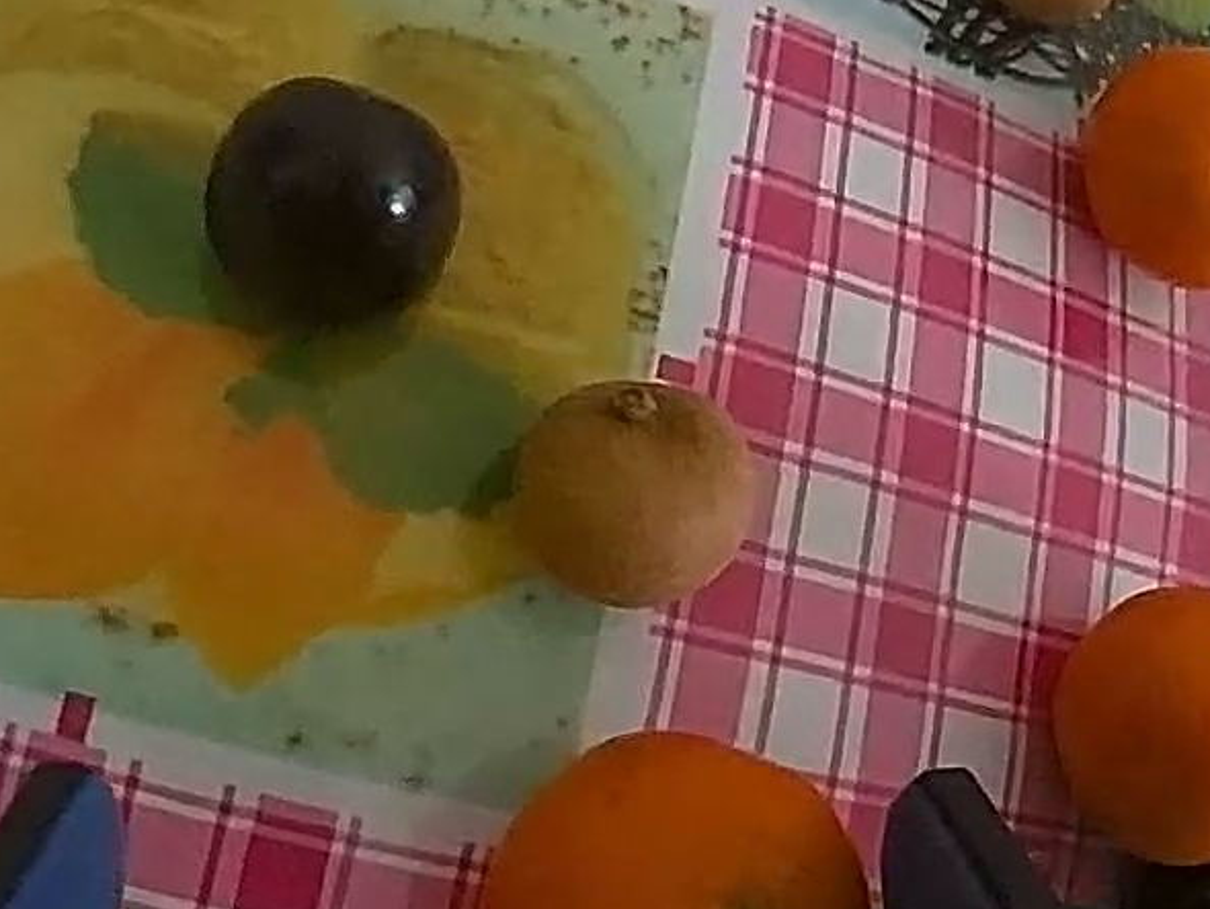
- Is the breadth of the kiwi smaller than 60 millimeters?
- Yes.
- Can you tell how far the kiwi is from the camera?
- 130 millimeters.
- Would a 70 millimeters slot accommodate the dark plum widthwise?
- Yes.
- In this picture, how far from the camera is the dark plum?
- 130 millimeters.
